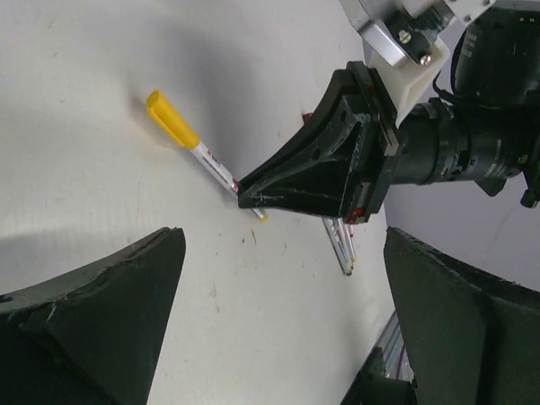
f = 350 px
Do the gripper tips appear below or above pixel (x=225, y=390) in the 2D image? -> Above.
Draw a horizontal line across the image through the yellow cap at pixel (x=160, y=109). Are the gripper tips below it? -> Yes.
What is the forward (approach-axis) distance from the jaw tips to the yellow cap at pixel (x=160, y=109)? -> Approx. 8.8 cm.
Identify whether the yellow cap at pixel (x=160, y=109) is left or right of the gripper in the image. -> Left.
